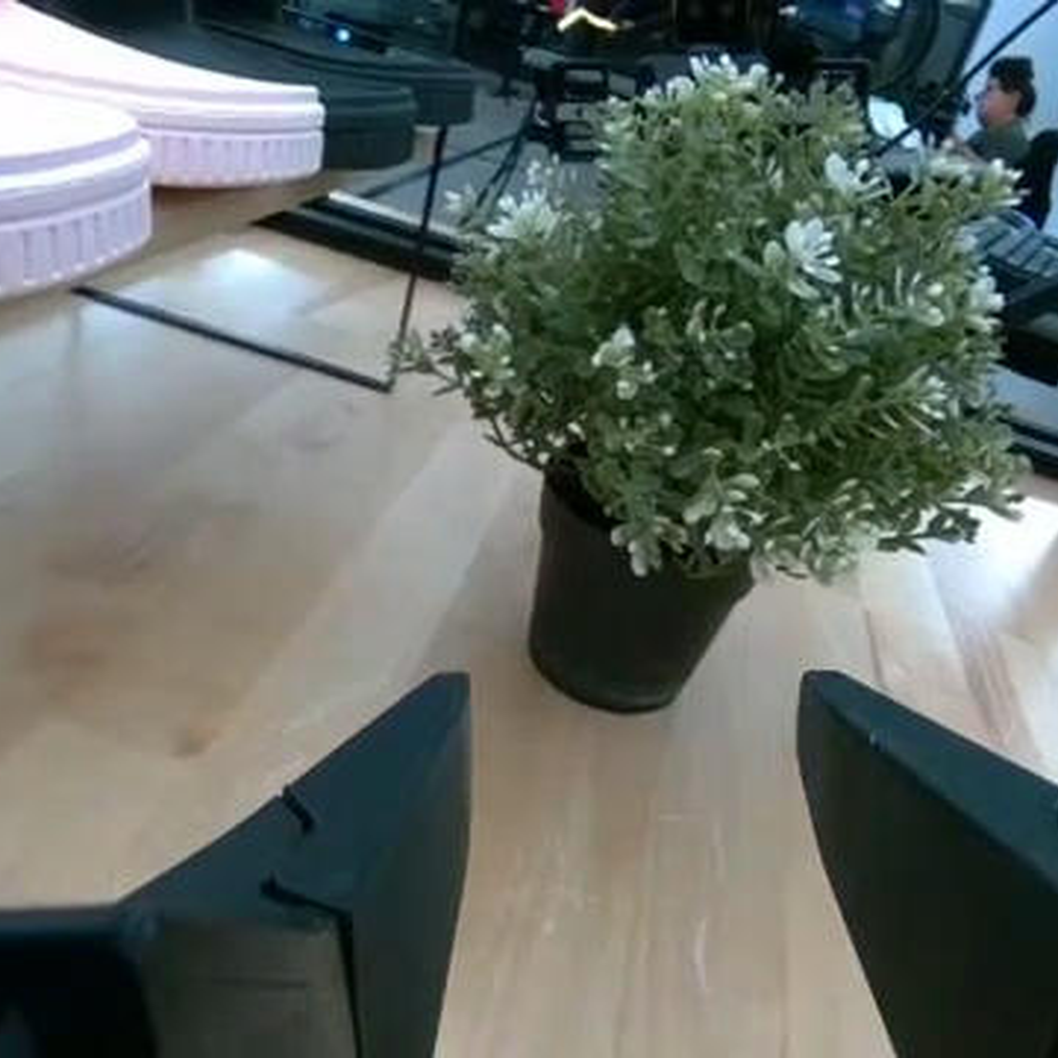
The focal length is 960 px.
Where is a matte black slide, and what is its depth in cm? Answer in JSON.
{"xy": [439, 77], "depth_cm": 45.6}
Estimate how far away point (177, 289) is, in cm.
63.2
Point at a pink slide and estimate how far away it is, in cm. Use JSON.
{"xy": [230, 127], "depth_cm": 26.6}
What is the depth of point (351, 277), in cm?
73.6
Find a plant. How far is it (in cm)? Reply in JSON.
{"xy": [721, 351], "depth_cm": 28.4}
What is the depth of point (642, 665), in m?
0.366
